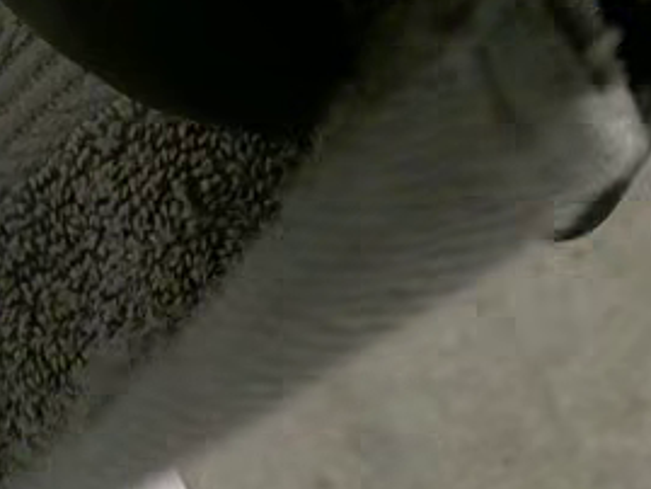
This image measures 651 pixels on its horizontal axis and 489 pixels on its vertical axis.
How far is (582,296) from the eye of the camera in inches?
27.15

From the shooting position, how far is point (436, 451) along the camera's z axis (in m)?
0.73

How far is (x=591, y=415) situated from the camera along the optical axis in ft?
2.27

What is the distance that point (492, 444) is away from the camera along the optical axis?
0.71 meters

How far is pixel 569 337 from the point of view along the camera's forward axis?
694 mm

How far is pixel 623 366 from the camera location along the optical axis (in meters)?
0.68

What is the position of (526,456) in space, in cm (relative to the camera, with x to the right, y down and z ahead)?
(15.3, 16.1, 70.7)

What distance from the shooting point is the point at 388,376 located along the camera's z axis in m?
0.74

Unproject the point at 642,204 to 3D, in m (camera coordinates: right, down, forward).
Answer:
(0.229, -0.029, 0.673)

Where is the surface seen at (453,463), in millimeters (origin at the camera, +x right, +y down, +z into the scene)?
(100, 170, 724)

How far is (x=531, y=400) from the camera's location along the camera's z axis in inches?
27.73

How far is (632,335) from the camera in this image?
680 mm
